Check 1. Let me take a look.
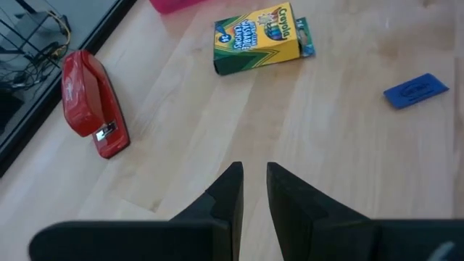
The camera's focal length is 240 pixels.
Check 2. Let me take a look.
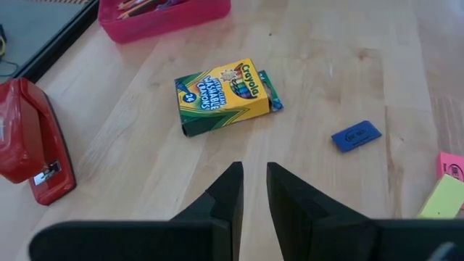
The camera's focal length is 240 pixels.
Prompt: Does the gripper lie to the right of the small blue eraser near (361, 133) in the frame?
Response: no

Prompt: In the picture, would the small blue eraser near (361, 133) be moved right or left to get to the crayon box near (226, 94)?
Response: left

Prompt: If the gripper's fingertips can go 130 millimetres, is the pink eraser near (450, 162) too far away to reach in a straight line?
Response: yes

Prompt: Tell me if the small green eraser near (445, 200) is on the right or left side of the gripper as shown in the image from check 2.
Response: right

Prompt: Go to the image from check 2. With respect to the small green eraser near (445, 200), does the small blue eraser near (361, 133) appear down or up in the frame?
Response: up

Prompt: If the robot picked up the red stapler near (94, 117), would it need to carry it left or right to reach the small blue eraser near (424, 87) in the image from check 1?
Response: right

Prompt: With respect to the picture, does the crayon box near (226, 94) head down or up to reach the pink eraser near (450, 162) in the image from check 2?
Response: down

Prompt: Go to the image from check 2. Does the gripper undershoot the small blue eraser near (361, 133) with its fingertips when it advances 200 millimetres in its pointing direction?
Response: no

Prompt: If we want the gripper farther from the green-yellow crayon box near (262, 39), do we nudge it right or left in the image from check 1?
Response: left

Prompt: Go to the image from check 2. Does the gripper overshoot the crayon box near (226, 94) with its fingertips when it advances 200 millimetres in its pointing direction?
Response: yes

